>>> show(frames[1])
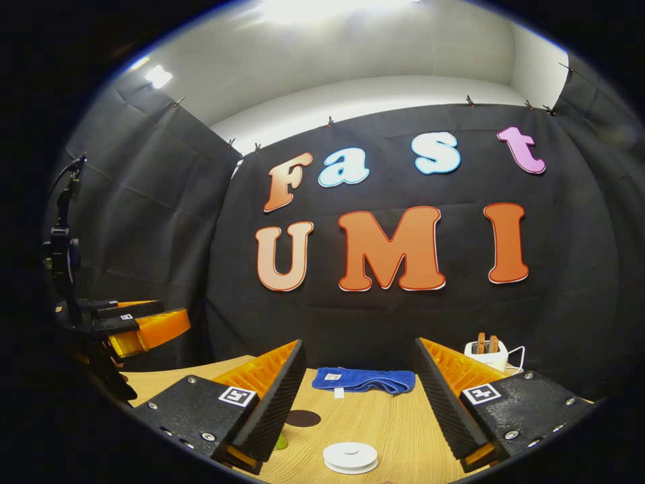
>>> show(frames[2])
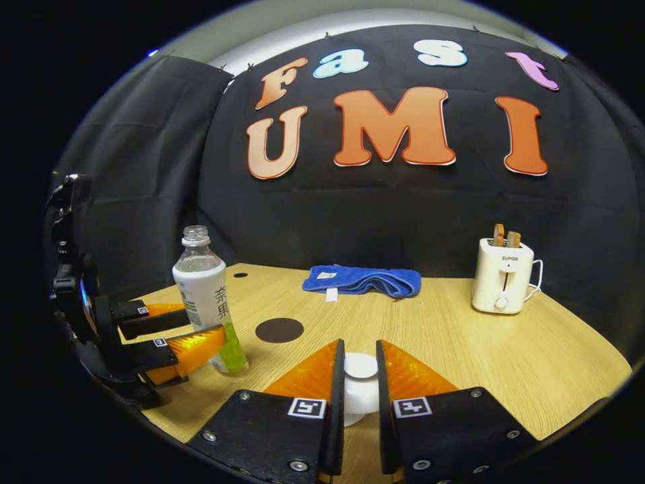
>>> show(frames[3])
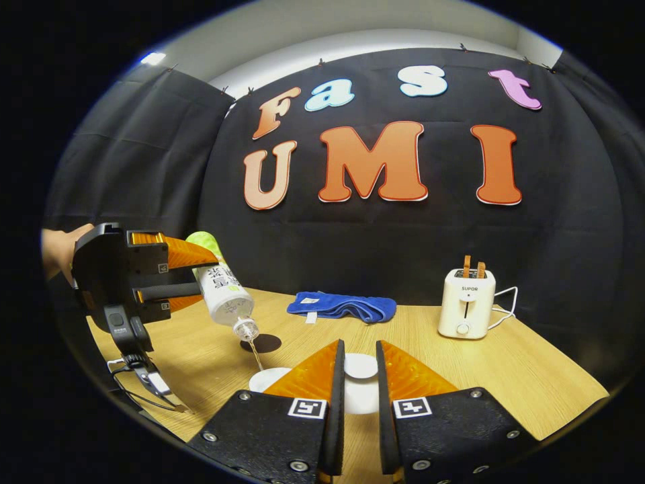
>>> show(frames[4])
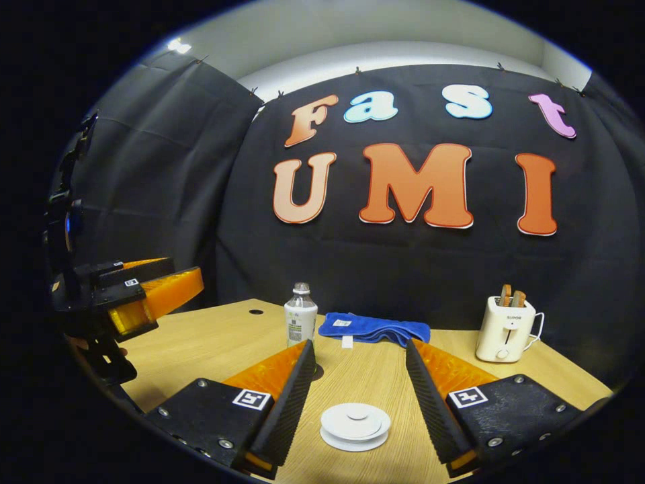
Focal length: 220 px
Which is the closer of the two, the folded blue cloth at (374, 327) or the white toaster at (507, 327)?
The white toaster

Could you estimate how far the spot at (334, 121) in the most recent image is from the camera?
30.6 in

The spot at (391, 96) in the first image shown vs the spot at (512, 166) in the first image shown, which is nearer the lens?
The spot at (512, 166) in the first image shown

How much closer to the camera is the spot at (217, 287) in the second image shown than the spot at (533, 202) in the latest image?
6.7 in

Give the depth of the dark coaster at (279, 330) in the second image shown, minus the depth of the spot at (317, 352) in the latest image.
-3.6 in

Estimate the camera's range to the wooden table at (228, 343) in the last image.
18.7 in

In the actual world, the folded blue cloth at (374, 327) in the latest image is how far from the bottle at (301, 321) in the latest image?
10.8 in

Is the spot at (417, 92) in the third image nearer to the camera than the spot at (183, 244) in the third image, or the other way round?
The spot at (183, 244) in the third image

